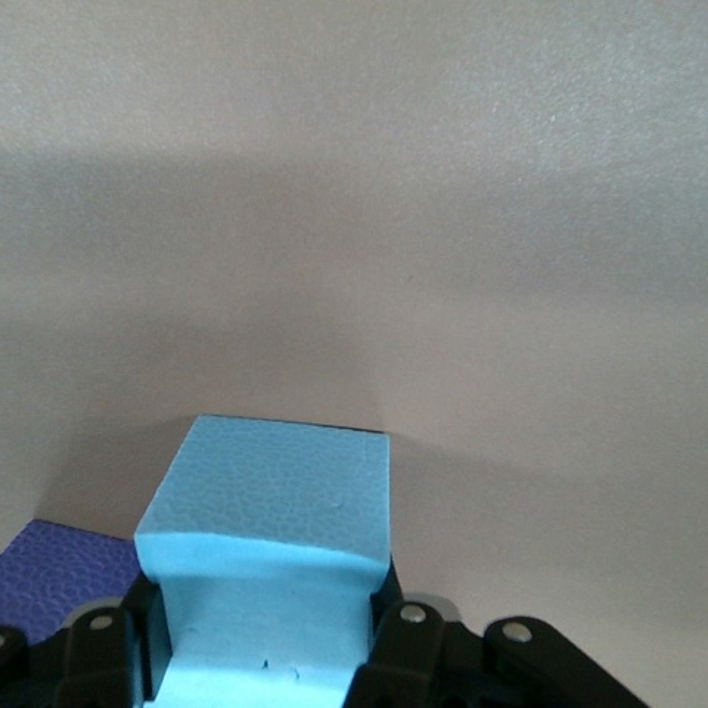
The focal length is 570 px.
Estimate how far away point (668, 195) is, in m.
0.148
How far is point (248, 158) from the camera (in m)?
0.152
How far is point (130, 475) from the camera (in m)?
0.186
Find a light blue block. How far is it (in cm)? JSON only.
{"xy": [264, 531], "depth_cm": 12.3}
